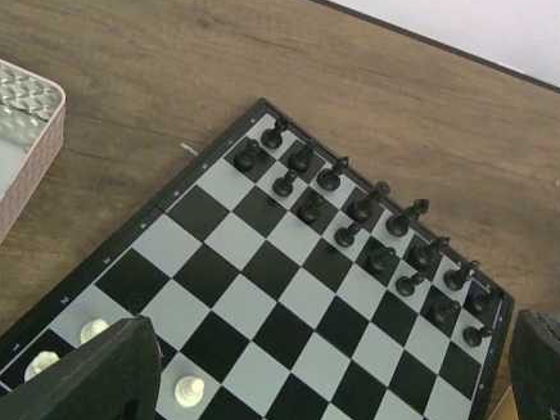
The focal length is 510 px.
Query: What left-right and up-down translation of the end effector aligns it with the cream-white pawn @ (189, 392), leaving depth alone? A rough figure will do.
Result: left by 80 millimeters and down by 161 millimeters
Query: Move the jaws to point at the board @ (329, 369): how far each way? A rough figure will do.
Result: left by 3 millimeters and down by 188 millimeters
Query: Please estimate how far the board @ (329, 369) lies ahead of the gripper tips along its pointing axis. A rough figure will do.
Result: 168 millimeters
